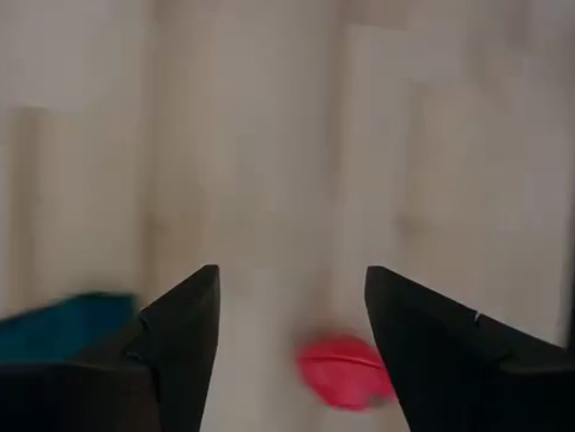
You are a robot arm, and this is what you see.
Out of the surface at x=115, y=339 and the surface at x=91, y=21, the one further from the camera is the surface at x=91, y=21.
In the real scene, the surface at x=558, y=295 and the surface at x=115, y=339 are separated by 36.6 cm, point to point.
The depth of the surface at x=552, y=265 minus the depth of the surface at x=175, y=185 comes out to 6.1 cm.
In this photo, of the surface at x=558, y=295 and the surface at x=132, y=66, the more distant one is the surface at x=558, y=295.
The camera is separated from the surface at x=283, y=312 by 28.4 cm.
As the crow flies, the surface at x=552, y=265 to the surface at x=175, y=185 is 30.4 cm.
